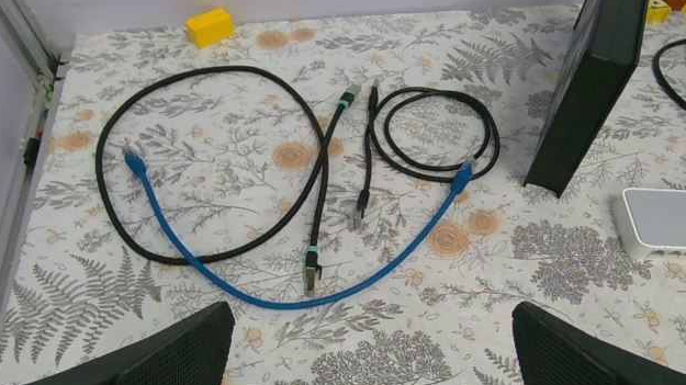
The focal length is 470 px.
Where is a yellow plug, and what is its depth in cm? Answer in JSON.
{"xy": [209, 25], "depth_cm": 56.4}
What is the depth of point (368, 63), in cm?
57.4
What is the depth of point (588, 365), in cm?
9.6
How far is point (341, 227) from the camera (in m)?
0.440
